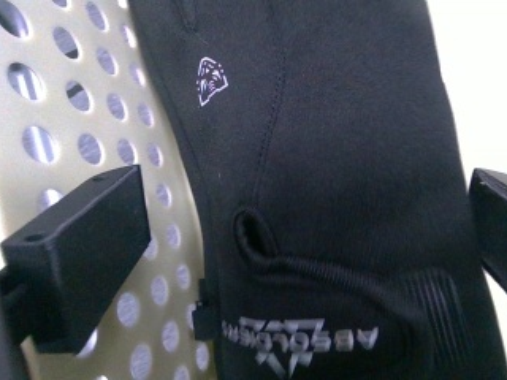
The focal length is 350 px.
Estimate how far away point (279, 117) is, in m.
0.09
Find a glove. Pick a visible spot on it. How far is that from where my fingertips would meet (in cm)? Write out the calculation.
Where the fingertips would meet: at (297, 175), depth: about 10.8 cm
Glove: at (300, 83), depth: about 9.3 cm
Ahead = object depth - fingertip depth = 9.3 - 10.8 = -1.5 cm
Right of the fingertips: about 0.0 cm
Down from the fingertips: about -2.4 cm
Distance = sqrt(ahead^2 + right^2 + down^2) = sqrt((-1.5)^2 + 0.0^2 + (-2.4)^2) = 2.8 cm
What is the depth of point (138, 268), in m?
0.09
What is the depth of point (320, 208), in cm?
9.0
